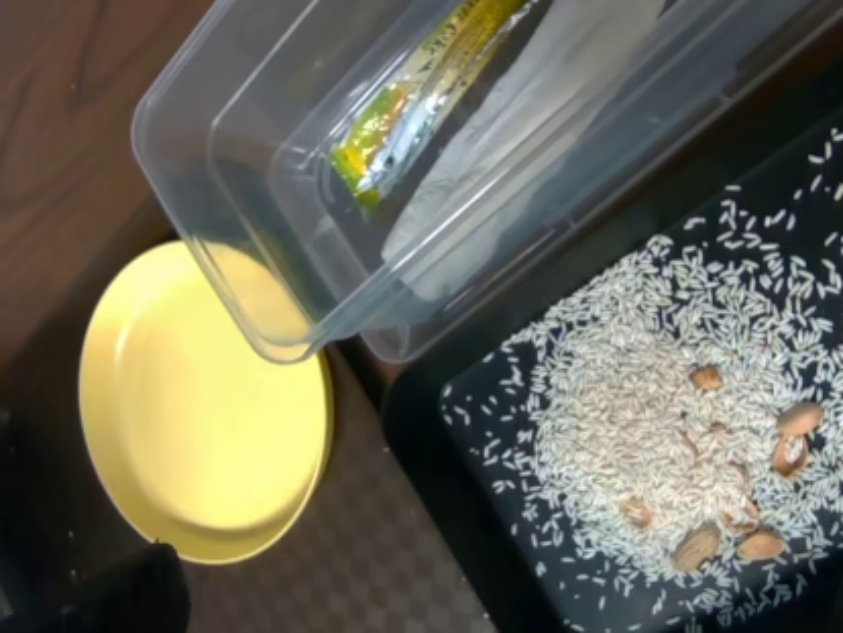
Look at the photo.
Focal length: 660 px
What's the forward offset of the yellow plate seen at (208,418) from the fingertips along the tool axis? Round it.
27 cm
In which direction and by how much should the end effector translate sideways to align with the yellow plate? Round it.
Left: 18 cm
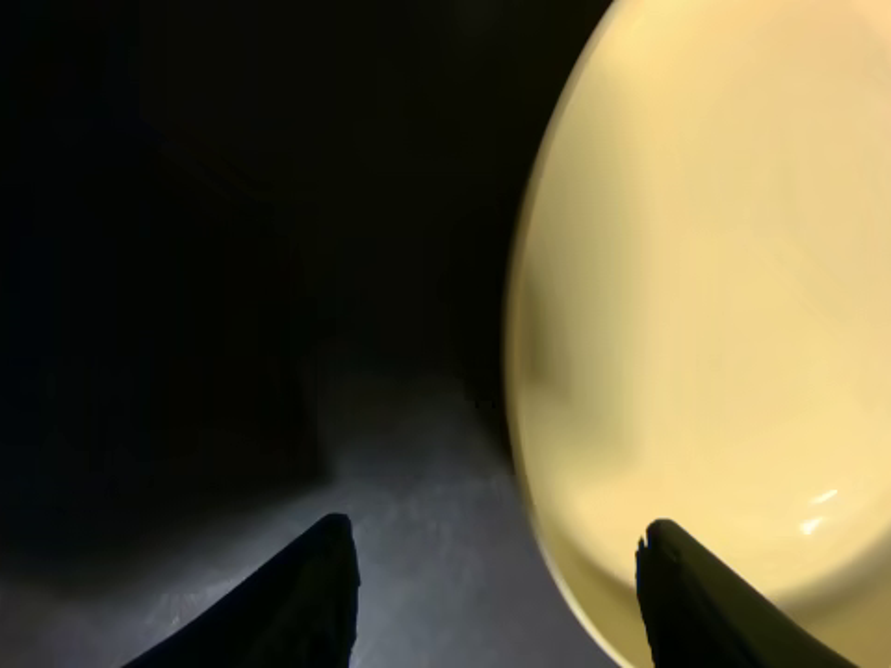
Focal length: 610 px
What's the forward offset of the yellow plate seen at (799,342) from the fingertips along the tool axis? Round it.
6 cm
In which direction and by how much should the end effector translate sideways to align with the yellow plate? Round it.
Right: 8 cm
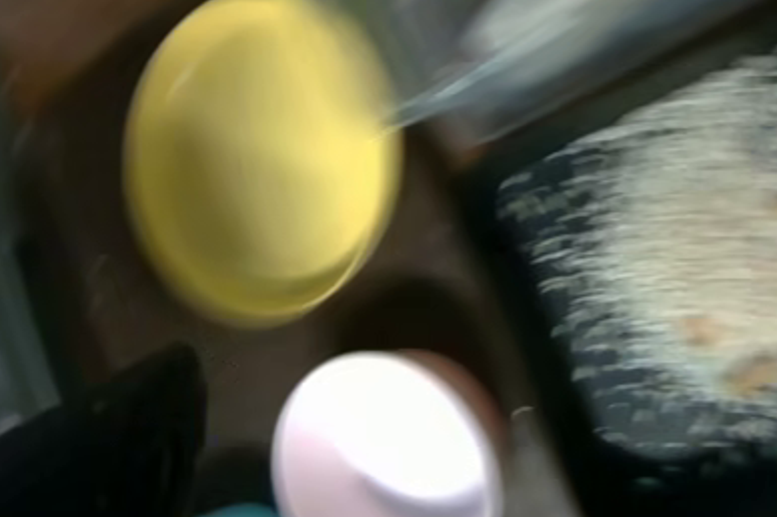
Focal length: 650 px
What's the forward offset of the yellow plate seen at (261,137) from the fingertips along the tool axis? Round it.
28 cm
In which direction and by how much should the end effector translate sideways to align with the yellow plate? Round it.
Left: 14 cm
